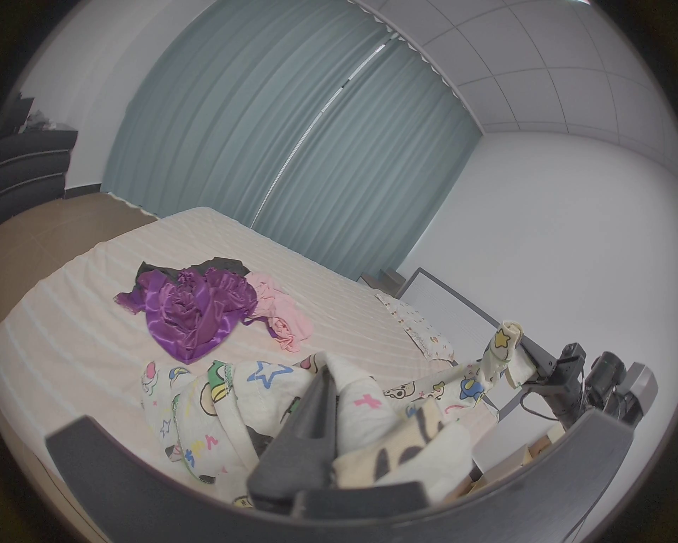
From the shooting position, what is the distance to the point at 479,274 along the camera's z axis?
1.283 metres

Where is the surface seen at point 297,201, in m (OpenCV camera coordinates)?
(-0.342, -0.608, 1.510)

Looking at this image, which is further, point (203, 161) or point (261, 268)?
point (203, 161)

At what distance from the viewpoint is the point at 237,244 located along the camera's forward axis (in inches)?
35.03

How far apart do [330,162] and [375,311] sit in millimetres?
1276

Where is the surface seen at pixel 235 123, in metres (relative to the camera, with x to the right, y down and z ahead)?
(-0.798, -1.161, 1.075)

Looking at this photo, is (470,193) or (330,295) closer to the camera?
(330,295)

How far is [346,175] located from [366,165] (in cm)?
21.1

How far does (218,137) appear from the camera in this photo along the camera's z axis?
3.545 ft

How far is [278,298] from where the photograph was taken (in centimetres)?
53.5

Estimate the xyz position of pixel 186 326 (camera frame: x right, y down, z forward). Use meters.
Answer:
(-0.306, 0.110, 0.296)

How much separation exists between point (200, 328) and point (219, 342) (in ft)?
0.204

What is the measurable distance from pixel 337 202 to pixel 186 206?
4.381 feet

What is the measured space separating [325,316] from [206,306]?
52.2 centimetres

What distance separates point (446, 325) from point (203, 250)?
168.6 cm

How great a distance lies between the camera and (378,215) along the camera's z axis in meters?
1.782

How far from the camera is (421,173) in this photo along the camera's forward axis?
168.8cm

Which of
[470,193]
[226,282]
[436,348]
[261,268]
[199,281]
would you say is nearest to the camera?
[199,281]

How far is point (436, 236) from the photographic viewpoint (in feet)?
6.006

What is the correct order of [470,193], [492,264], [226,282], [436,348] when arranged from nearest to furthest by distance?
[226,282] < [436,348] < [492,264] < [470,193]

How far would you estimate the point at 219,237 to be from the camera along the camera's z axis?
831 mm

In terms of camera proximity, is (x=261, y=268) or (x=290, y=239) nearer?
(x=261, y=268)

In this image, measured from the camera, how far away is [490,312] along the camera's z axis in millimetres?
1098
